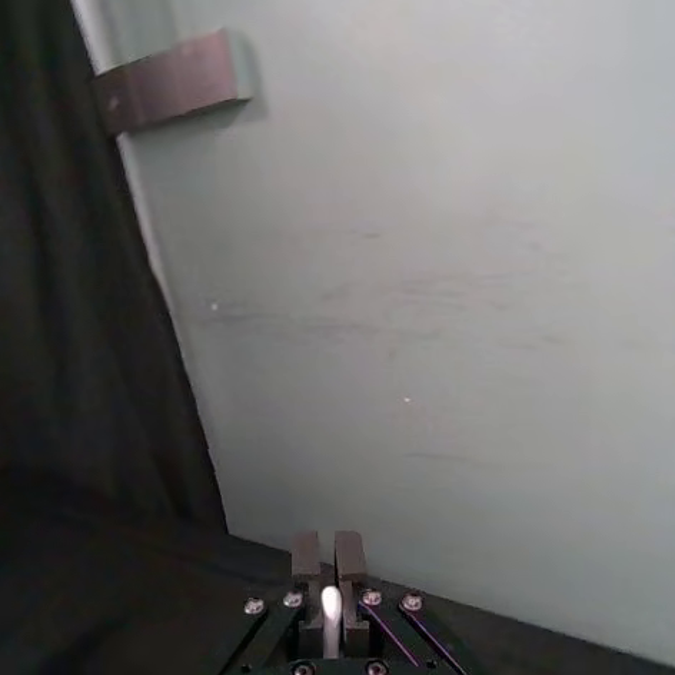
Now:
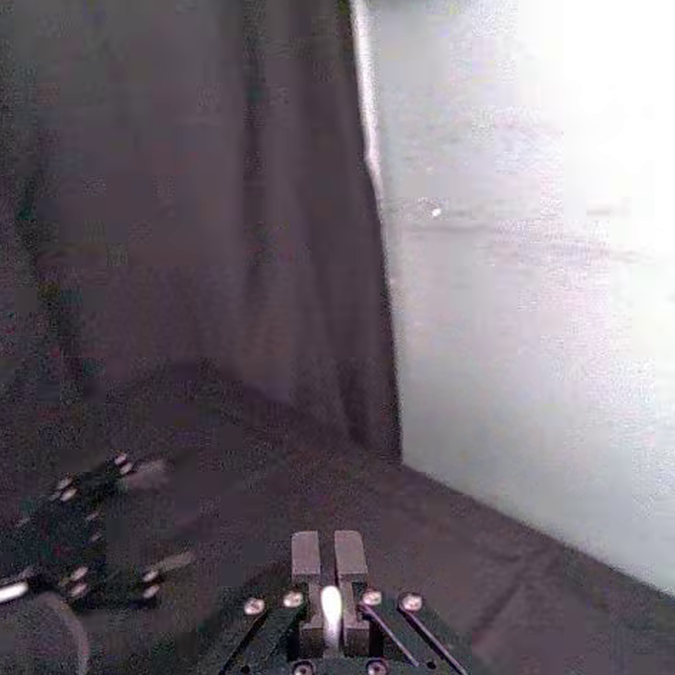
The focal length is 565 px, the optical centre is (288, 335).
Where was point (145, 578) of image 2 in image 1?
out of view
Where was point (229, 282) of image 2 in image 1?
[37, 388]
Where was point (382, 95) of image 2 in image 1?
[157, 212]
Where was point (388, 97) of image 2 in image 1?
[162, 214]
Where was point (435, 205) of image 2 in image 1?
[212, 300]
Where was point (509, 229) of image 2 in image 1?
[272, 313]
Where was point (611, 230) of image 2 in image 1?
[340, 308]
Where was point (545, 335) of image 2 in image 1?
[315, 395]
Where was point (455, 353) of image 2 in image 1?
[253, 422]
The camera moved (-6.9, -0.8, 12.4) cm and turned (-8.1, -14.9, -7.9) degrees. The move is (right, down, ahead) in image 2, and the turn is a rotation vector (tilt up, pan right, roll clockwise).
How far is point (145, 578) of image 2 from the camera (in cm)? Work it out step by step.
Match in image 1: out of view, so can't triangulate
Estimated depth ≈ 34.2 cm
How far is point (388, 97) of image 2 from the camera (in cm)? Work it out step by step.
Match in image 1: (162, 214)
Lens distortion: small
With the camera's turn undone = (162, 214) rotated by (8.1, 14.9, 7.9) degrees = (332, 124)
Shift in x = 332 - 388 = -56 px
Pixels from centre = 332 - 288 = 44 px
Depth = (focal length · move right - pixels from centre · move ahead) / shift = (565 · (-6.9) - 44 · 12.4) / (-56) = (-3898.5 - 545.6) / (-56) = -4444.1 / (-56) = 79.4 cm
